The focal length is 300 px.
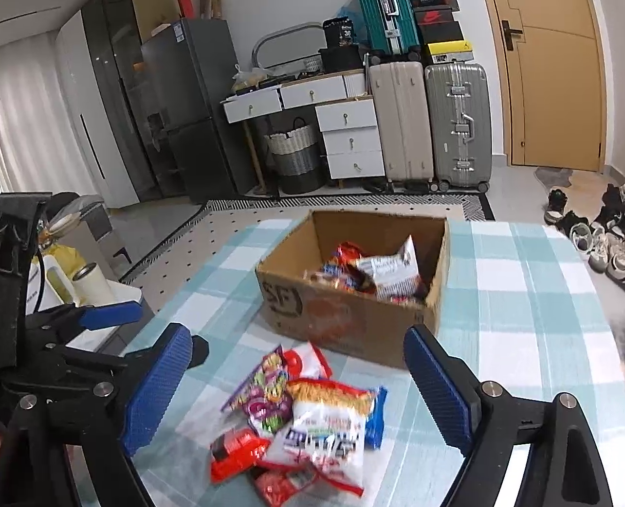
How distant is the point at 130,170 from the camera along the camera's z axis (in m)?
2.50

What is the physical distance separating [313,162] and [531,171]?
1592mm

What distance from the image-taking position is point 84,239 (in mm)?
1034

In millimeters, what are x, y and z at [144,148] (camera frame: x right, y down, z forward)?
(-1513, -950, 2272)

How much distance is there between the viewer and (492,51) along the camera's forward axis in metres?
1.39

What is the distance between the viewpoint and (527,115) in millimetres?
1542

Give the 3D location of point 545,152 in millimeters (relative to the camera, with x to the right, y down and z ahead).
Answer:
(1745, -738, 1620)

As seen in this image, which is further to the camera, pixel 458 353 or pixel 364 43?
pixel 364 43

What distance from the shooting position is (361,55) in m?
1.44

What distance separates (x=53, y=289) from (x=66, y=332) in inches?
23.98

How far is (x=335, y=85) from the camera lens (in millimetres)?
1512

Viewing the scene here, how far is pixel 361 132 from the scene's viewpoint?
1.62m

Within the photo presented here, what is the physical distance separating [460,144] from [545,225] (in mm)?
639

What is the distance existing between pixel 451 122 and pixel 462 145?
141 mm

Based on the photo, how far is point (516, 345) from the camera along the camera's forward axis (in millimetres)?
273

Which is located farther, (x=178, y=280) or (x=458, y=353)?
(x=178, y=280)

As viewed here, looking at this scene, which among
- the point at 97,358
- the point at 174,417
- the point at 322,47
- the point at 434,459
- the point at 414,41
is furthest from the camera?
the point at 322,47

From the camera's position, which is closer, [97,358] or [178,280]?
[97,358]

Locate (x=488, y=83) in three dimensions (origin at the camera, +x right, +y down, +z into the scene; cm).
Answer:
(122.6, -115.6, 153.9)

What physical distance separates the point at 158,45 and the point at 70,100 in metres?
1.68

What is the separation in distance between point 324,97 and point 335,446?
1.74 meters

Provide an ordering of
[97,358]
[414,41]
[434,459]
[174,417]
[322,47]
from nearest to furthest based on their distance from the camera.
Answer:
[97,358] < [434,459] < [174,417] < [414,41] < [322,47]

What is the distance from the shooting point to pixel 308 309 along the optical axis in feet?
1.03
